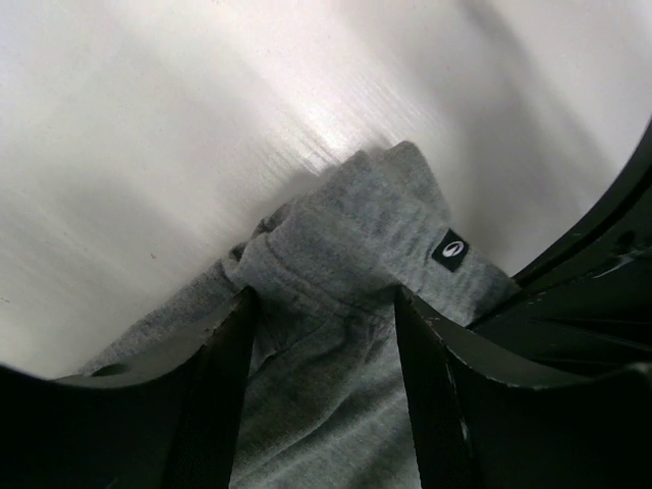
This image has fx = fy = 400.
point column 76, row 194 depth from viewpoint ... 133 mm
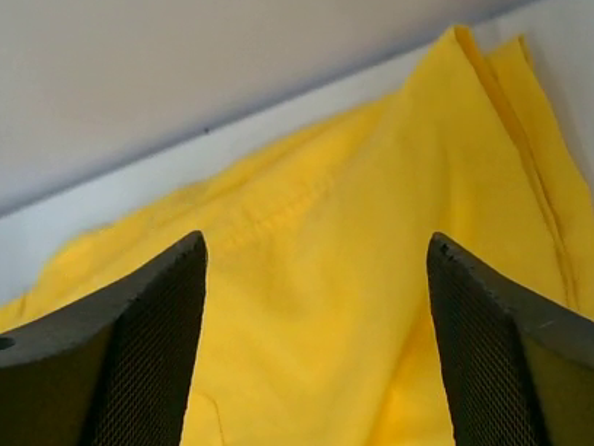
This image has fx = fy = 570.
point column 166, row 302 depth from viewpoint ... 105 mm
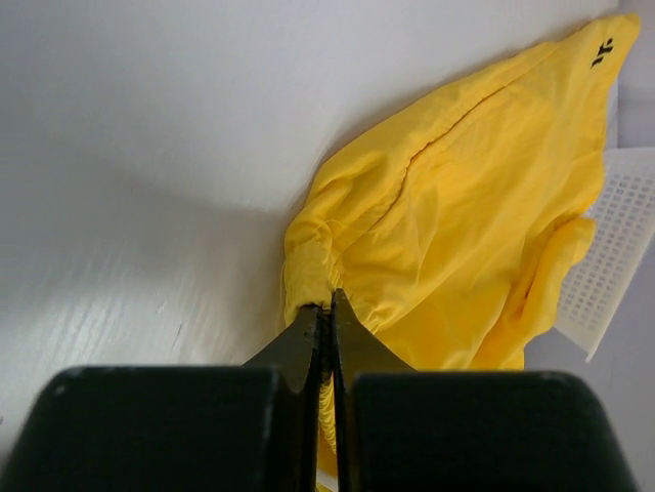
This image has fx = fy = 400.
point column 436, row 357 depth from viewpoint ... 264 mm
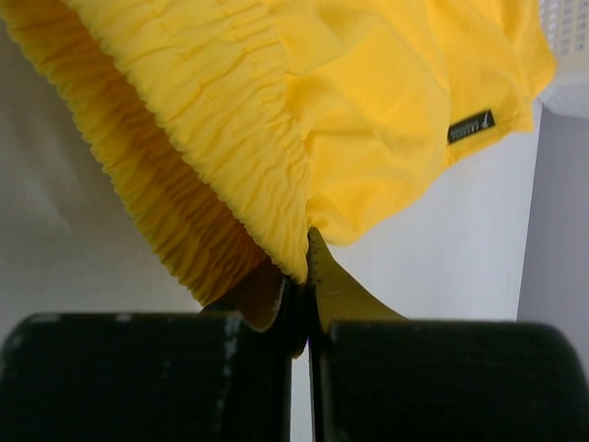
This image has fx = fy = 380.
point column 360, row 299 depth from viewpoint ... 84 mm
